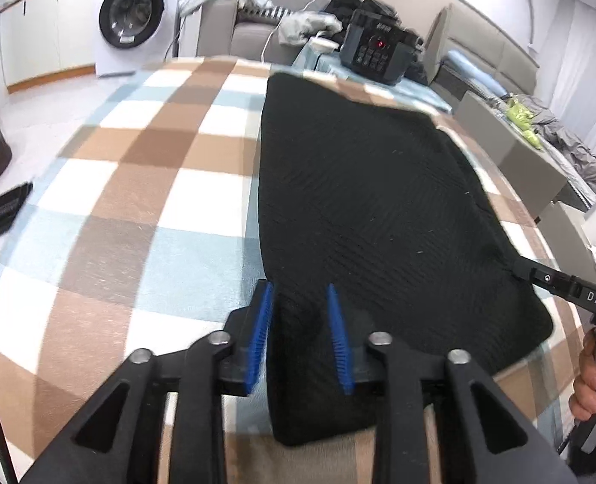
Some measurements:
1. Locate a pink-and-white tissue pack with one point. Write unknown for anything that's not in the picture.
unknown
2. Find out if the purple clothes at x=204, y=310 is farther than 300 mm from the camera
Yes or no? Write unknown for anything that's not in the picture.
unknown
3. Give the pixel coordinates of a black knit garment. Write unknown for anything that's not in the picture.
x=371, y=207
